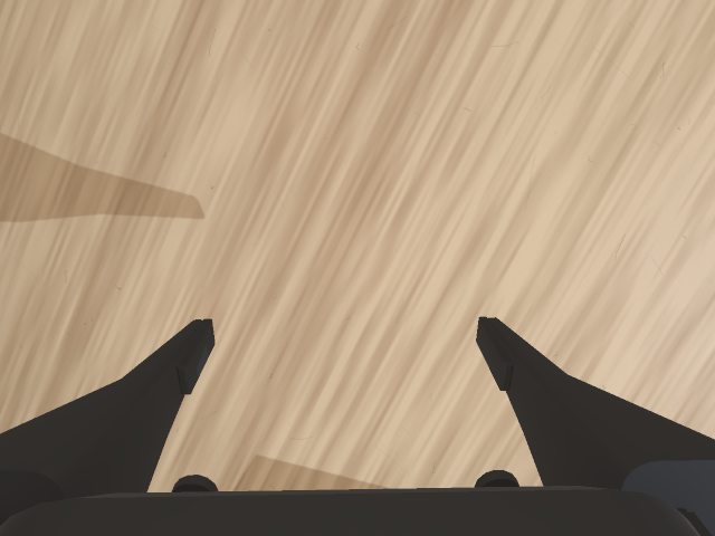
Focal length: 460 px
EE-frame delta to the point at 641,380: 113 mm right, then 48 mm down, then 42 mm forward
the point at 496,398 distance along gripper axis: 45 mm
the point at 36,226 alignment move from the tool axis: 129 mm left, then 2 mm up
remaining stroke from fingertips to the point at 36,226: 84 mm
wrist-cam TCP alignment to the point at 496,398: 59 mm right, then 59 mm down
